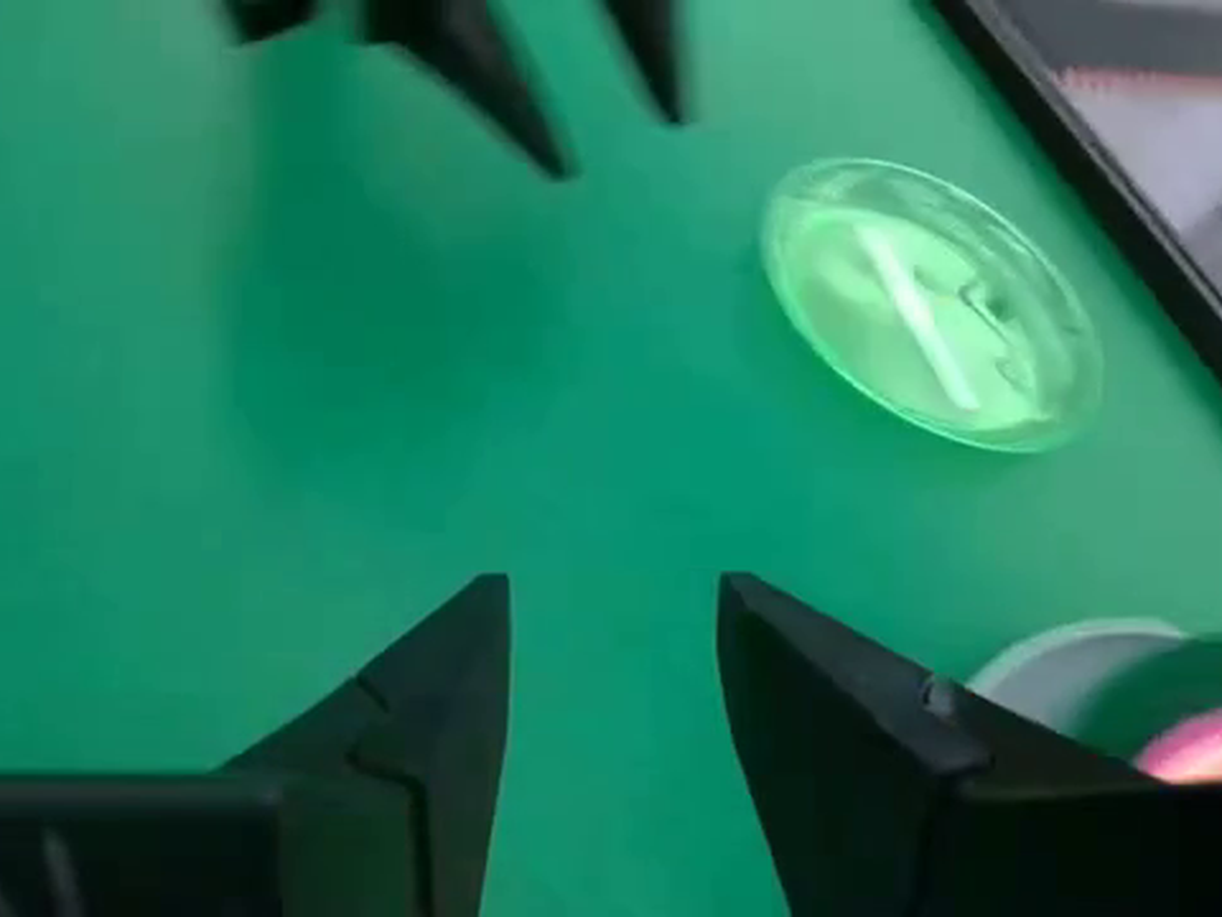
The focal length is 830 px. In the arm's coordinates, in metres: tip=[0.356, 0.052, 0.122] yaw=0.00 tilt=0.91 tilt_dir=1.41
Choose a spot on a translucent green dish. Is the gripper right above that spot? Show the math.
Translucent green dish: at (925, 296)
Where the gripper would land: (474, 775)
Gap right in the picture ~ 0.191 m
Gap up in the picture ~ 0.207 m
Picture right, in the arm's axes = (cos(yaw), sin(yaw)) = (cos(0.00), sin(0.00)) = (1.000, 0.000)
Picture up, in the arm's axes = (-sin(yaw), cos(yaw)) = (0.000, 1.000)
Move = gap right * picture right + gap up * picture up = 0.191 * (1.000, 0.000) + 0.207 * (0.000, 1.000) = (0.191, 0.207) m
New position = tip + move = (0.356, 0.052) + (0.191, 0.207) = (0.547, 0.259) m
Length of the move = sqrt(0.191**2 + 0.207**2) = 0.282 m
Lined up (within 0.02 m)? 0.282 >= 0.02, so no
